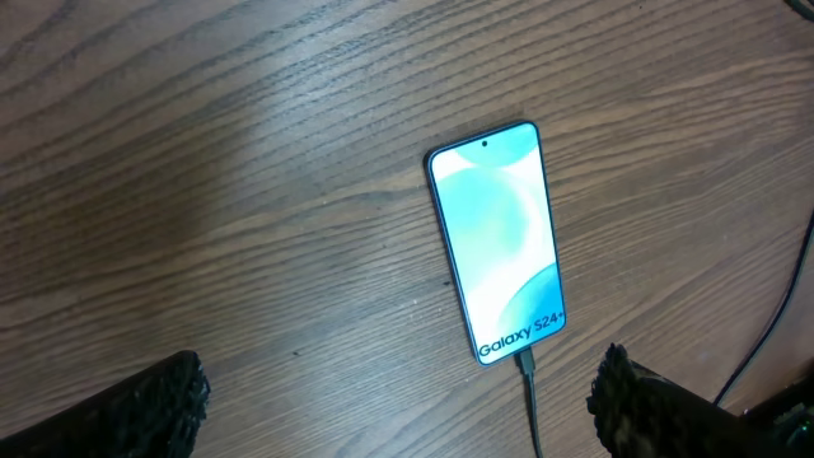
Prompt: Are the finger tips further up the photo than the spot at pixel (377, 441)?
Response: yes

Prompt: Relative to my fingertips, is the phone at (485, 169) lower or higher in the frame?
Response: higher

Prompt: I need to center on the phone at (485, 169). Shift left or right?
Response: right

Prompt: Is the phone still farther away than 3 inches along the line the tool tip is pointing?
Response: yes

